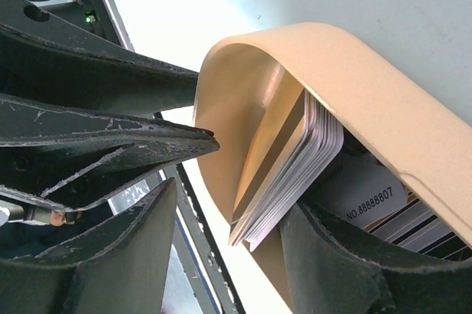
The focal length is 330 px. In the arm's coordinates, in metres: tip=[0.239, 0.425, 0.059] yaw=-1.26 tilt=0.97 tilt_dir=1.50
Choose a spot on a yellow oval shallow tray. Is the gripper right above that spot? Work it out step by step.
Yellow oval shallow tray: at (377, 125)
Going straight down, the gripper lands at: (245, 177)
Gap right in the image ≈ 0.056 m
Gap up in the image ≈ 0.053 m
Image right, in the arm's axes = (cos(yaw), sin(yaw)) = (cos(-1.26), sin(-1.26)) = (0.306, -0.952)
Image up, in the arm's axes = (-sin(yaw), cos(yaw)) = (0.952, 0.306)
Move = gap right × image right + gap up × image up = 0.056 × (0.306, -0.952) + 0.053 × (0.952, 0.306) = (0.068, -0.037) m
Target = tip + move = (0.239, 0.425) + (0.068, -0.037) = (0.307, 0.388) m
Distance to move = √(0.068² + (-0.037)²) = 0.077 m
Lined up (within 0.02 m)? 0.077 ≥ 0.02, so no
